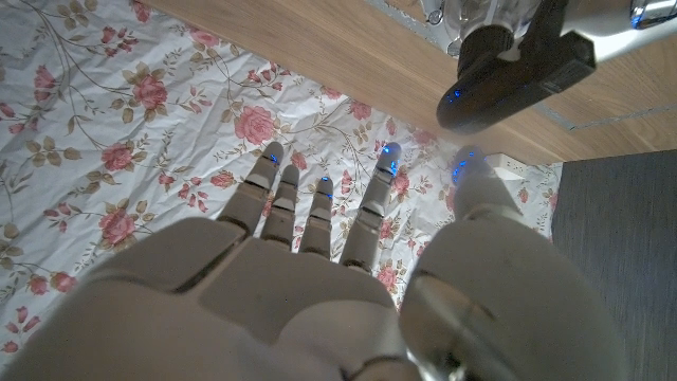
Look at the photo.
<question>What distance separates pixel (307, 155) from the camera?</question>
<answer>556 millimetres</answer>
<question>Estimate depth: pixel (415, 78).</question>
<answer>481 millimetres</answer>
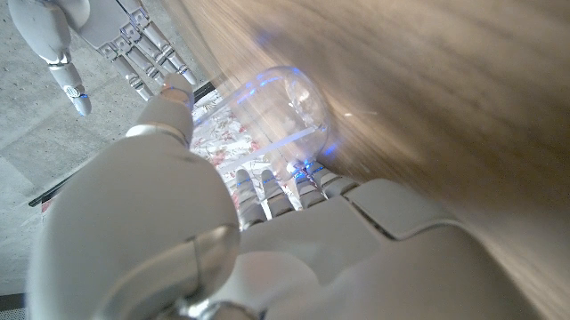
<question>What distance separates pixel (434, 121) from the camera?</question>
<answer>67 millimetres</answer>
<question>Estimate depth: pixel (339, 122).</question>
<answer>119 millimetres</answer>
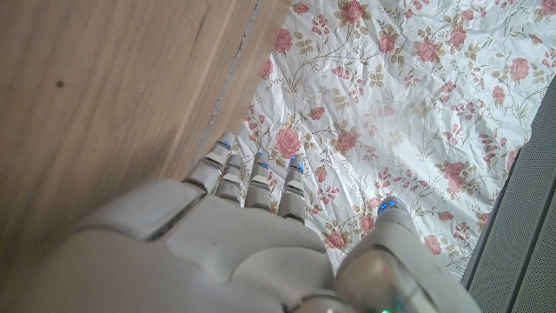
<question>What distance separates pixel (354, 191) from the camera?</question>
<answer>577 millimetres</answer>
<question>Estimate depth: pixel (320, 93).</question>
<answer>553 millimetres</answer>
